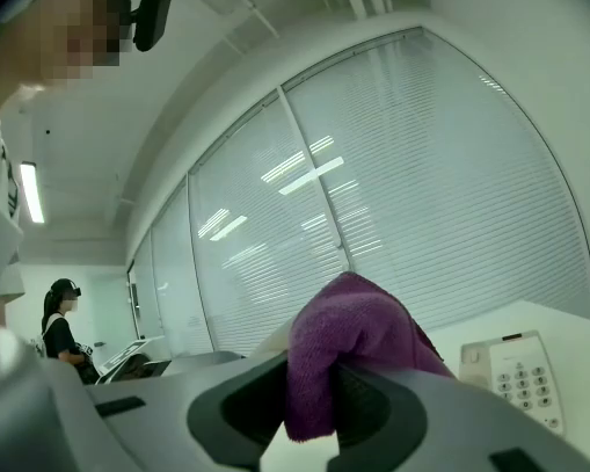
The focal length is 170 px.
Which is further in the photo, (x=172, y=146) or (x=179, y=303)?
(x=172, y=146)

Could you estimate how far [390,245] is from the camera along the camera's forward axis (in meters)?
0.62

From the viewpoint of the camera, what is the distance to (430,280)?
1.722ft

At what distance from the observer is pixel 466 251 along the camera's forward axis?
470mm

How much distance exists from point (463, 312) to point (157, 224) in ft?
9.04

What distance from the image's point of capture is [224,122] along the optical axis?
4.285 feet

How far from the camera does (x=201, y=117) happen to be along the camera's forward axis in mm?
1576

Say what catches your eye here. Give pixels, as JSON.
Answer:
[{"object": "purple cloth", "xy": [355, 332]}]

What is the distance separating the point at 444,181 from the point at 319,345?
0.78 m

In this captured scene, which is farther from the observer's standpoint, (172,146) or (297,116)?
(172,146)

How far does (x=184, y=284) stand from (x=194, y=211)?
2.041 feet

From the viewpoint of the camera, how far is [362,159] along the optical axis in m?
0.72

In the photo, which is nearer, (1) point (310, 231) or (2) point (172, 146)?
(1) point (310, 231)

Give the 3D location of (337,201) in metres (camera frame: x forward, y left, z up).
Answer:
(0.755, -0.187, 0.155)

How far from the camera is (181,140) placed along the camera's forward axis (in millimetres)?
1744

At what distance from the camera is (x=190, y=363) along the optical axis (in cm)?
9.7

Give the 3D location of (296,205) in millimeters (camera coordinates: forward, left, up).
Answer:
(858, -5, 148)

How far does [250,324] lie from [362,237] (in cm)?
76.0
